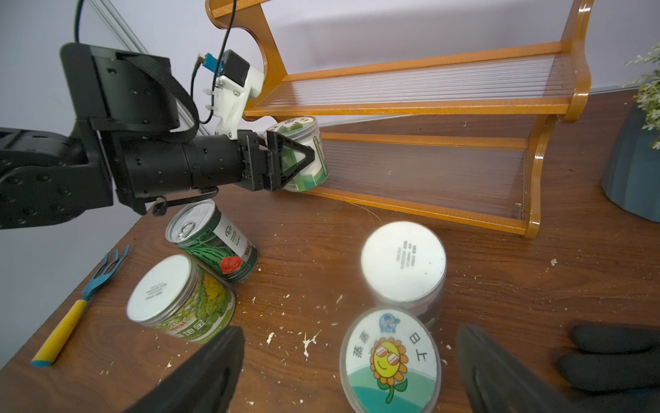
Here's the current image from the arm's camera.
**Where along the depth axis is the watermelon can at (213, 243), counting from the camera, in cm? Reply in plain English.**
In this image, the depth of the watermelon can at (213, 243) is roughly 33.8cm.

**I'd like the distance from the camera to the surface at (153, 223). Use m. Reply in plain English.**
The z-distance from the camera to the surface at (153, 223) is 0.564m.

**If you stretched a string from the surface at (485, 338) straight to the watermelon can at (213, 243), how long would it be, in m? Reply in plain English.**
Between the surface at (485, 338) and the watermelon can at (213, 243), the distance is 0.349m.

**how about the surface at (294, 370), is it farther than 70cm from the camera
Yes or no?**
No

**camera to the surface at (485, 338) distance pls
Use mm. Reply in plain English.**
The range from the camera to the surface at (485, 338) is 79mm.

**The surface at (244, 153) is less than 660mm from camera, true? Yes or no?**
Yes

